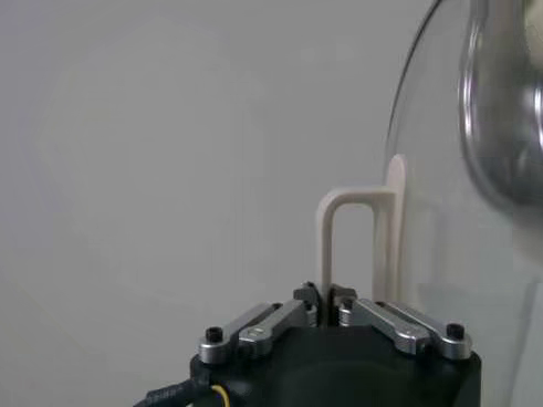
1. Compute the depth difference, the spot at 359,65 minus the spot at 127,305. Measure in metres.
-0.091
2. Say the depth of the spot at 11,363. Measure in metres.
0.604
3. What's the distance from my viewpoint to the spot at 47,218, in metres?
0.570
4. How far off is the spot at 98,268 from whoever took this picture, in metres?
0.573
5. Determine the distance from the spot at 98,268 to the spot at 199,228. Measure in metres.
0.169
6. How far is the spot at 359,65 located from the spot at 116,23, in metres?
0.338
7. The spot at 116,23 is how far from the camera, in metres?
0.517
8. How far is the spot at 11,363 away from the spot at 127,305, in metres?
0.211
